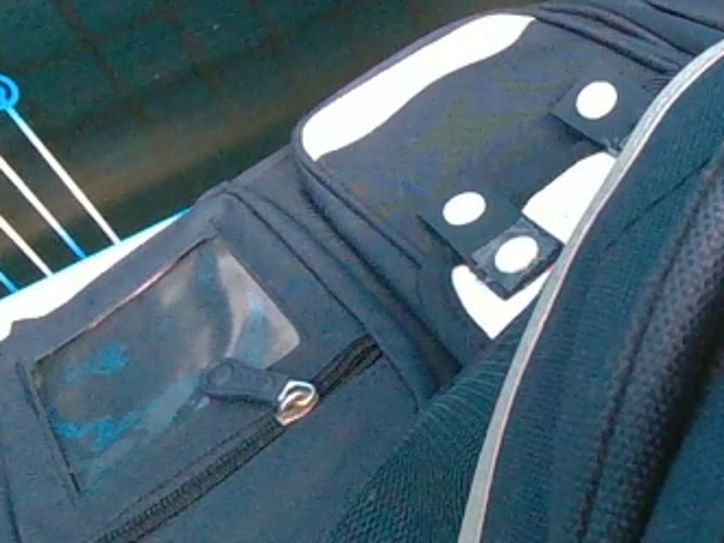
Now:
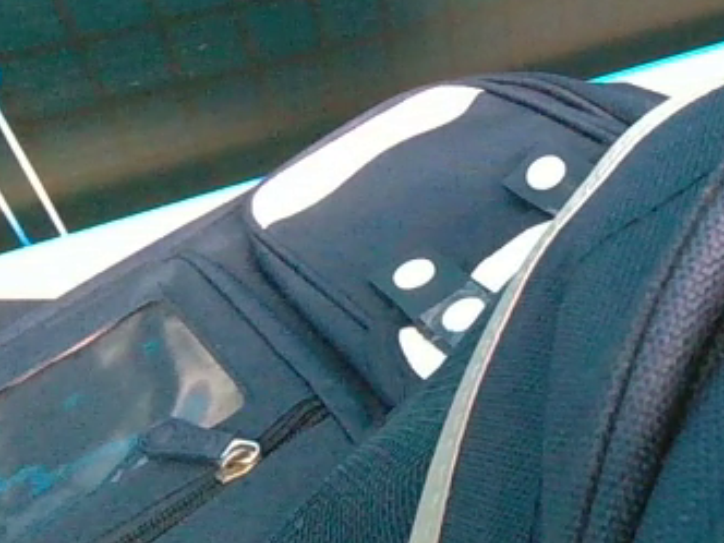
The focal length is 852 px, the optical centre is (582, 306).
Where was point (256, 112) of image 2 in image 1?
[283, 87]
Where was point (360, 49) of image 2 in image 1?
[379, 2]
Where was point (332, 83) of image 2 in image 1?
[356, 44]
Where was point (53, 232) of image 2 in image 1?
[106, 241]
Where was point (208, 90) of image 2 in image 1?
[230, 72]
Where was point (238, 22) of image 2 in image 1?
out of view
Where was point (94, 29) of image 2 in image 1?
[103, 26]
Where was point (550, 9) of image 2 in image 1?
out of view
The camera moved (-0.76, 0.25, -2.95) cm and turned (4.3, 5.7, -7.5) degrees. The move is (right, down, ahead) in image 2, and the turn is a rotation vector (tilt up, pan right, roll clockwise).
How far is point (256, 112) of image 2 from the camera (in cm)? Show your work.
Same point in image 1: (283, 87)
Lens distortion: small
Without the rotation = (283, 87) rotated by (-4.3, -5.7, 7.5) degrees = (219, 103)
Parallax in x = 219 - 256 = -37 px
Pixels from centre = 219 - 582 = -363 px
Depth = (focal length * move right - pixels from centre * move ahead) / parallax = (852 * (-0.76) - (-363) * (-2.95)) / (-37) = (-647.52 - 1070.85) / (-37) = -1718.37 / (-37) = 46.4 cm
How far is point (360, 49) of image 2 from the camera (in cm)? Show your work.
Same point in image 1: (379, 2)
Lens distortion: small
Without the rotation = (379, 2) rotated by (-4.3, -5.7, 7.5) degrees = (331, 36)
Parallax in x = 331 - 360 = -29 px
Pixels from centre = 331 - 582 = -251 px
Depth = (focal length * move right - pixels from centre * move ahead) / parallax = (852 * (-0.76) - (-251) * (-2.95)) / (-29) = (-647.52 - 740.45) / (-29) = -1387.97 / (-29) = 47.9 cm
